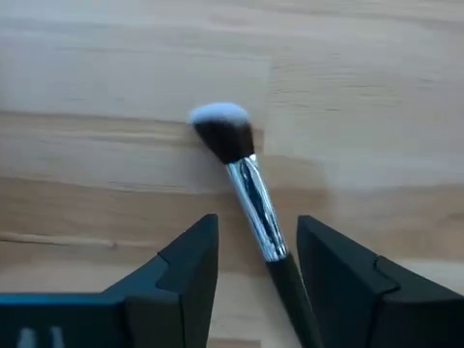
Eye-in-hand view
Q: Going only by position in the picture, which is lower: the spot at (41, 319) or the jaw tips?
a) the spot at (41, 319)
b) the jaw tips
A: a)
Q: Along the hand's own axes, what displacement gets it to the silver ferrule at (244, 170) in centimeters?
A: left 0.6 centimetres, then up 1.3 centimetres, then forward 2.8 centimetres
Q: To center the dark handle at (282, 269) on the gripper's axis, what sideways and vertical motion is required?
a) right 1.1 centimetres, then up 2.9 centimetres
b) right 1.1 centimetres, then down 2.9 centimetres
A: b)
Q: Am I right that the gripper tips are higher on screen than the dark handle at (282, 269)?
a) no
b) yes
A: b)
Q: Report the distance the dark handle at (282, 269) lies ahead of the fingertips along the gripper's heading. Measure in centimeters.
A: 1.8 centimetres
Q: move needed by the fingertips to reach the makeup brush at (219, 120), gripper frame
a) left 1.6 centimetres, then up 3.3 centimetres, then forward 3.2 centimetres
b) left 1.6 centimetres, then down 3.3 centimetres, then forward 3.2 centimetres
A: a)
